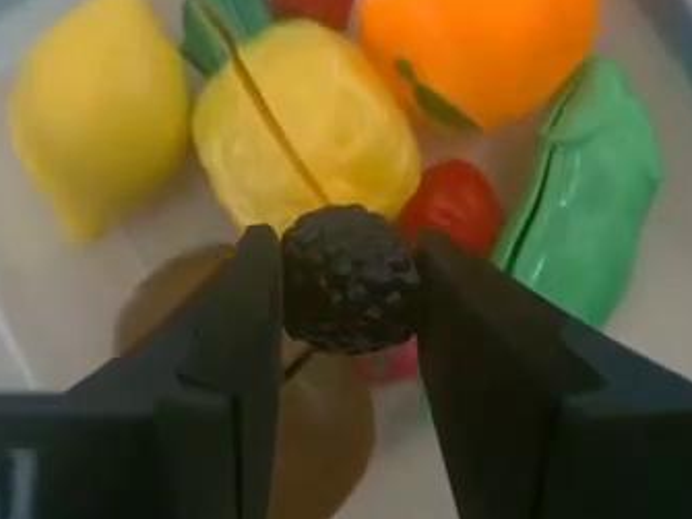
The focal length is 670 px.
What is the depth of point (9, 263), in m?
0.19
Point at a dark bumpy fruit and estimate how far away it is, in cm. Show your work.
Location: (352, 273)
Edge pixels: (351, 207), (351, 352)
Apparent size = 352 − 207 = 145 px
Physical size ≈ 2.2 cm
Depth = focal length × physical size / apparent size = 670 × 2.2 / 145 = 10.2 cm
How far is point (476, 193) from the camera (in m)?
0.16
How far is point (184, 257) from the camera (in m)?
0.15
